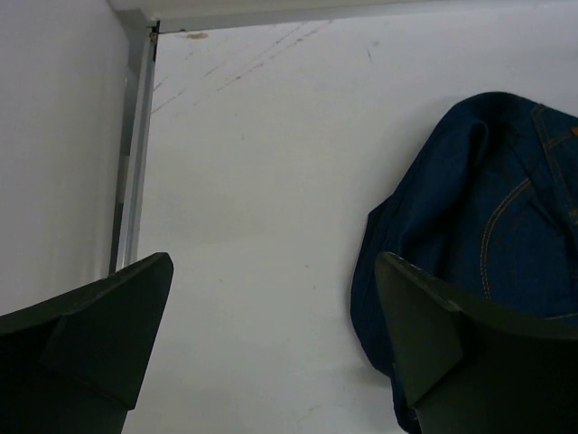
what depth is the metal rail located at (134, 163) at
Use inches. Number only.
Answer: 17.9
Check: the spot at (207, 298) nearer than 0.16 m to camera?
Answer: No.
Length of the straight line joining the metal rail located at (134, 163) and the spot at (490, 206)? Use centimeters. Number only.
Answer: 42.7
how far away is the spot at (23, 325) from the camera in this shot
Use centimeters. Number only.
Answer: 7.4
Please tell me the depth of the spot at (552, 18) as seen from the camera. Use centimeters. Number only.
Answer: 45.3
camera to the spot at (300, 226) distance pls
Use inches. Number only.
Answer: 16.0
